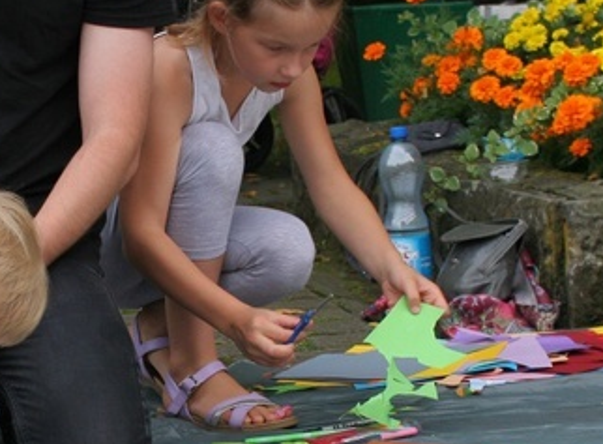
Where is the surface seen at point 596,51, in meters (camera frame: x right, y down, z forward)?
(0.97, -0.56, 5.81)

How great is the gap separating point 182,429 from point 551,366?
1.00m

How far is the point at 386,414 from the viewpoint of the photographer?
3.89 meters

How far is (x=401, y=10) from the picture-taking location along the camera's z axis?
7559 mm

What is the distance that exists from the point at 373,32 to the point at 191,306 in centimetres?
408

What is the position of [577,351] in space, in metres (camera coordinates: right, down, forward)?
(0.72, 0.34, 4.61)

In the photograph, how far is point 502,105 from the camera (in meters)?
5.76

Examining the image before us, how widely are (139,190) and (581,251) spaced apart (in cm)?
161

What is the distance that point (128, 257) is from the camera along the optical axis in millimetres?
4052

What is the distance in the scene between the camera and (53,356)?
3406mm

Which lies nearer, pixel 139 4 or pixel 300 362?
pixel 139 4

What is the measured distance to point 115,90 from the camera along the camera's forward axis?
141 inches

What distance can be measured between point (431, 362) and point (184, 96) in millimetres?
829

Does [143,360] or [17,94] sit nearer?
[17,94]

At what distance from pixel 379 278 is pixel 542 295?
1.20m

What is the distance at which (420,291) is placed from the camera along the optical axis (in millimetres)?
3801

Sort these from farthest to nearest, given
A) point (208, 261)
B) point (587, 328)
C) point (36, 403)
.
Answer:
point (587, 328), point (208, 261), point (36, 403)

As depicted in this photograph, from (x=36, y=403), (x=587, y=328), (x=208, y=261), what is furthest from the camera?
(x=587, y=328)

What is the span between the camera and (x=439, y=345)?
12.6 ft

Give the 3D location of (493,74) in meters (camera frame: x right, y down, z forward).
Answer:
(0.65, -0.50, 6.01)

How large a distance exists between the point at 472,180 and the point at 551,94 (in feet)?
1.23

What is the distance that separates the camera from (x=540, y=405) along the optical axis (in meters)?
4.05

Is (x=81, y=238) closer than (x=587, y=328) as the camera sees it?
Yes
